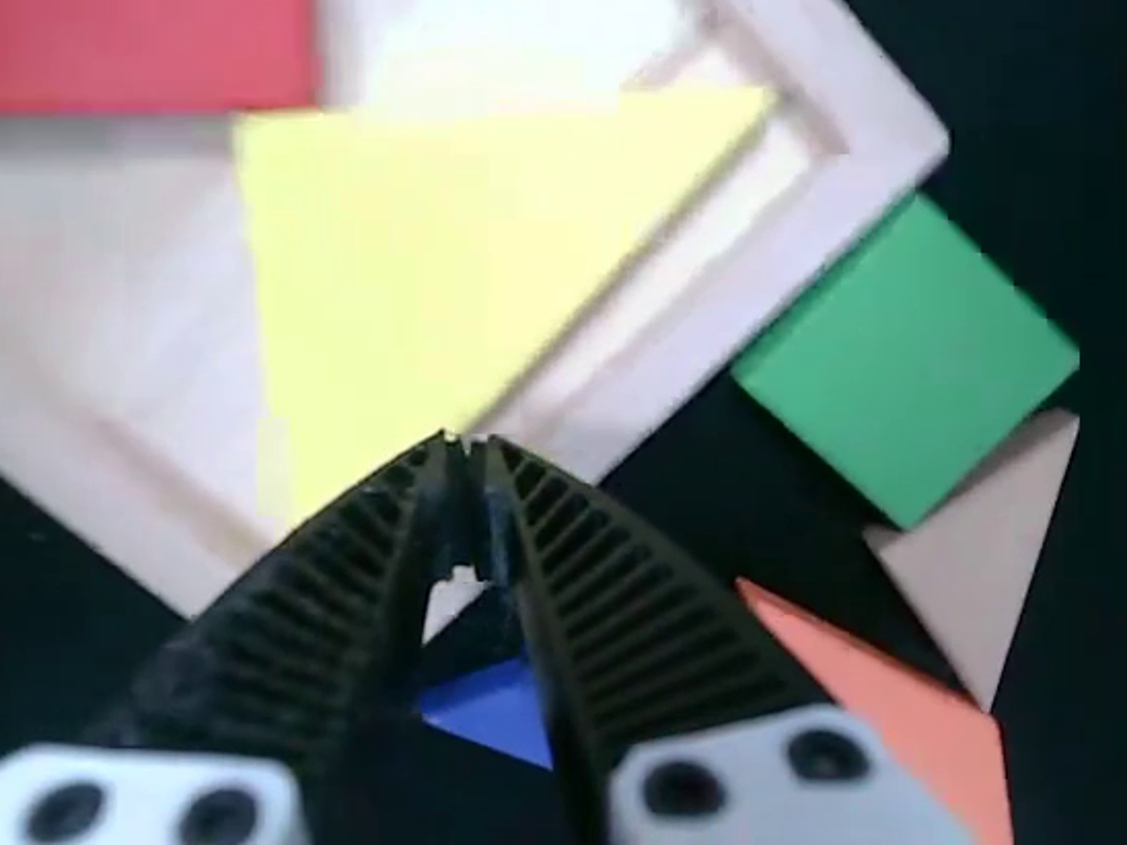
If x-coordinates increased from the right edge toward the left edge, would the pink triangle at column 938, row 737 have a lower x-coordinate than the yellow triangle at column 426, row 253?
Yes.
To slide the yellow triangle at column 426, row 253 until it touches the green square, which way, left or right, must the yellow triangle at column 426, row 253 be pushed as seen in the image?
Right.
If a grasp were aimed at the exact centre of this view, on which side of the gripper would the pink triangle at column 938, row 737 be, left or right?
Right.
